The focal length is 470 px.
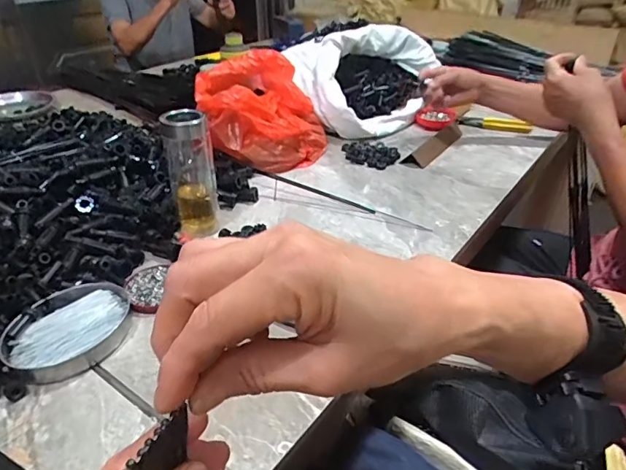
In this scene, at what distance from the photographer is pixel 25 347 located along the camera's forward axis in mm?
496

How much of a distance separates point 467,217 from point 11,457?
64.3 cm

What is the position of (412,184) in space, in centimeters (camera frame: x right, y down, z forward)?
(17.8, -9.1, 84.1)

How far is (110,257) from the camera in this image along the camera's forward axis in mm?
630

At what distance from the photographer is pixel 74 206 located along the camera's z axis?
2.244 ft

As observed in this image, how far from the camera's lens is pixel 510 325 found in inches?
8.92

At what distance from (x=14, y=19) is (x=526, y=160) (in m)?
1.88

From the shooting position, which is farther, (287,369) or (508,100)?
(508,100)

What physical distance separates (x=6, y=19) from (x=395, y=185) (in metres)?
1.74

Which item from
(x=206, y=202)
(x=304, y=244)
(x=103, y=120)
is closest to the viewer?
(x=304, y=244)

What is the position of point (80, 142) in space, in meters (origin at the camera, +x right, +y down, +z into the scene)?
(-0.462, -0.184, 0.937)

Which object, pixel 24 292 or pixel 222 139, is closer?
pixel 24 292

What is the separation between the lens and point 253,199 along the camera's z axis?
30.71 inches

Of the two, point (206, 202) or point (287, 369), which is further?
point (206, 202)

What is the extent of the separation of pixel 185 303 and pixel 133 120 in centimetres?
104.0

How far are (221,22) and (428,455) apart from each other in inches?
61.32

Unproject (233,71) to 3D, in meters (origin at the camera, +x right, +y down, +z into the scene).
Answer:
(-0.159, -0.326, 0.938)

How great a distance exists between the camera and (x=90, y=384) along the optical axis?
473mm

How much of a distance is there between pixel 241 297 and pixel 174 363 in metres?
0.04

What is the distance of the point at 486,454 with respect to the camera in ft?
1.97

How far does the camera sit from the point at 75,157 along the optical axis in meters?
0.79

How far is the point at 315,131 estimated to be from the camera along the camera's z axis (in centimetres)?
93.9

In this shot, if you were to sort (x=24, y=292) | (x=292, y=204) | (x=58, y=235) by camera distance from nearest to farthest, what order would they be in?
(x=24, y=292), (x=58, y=235), (x=292, y=204)
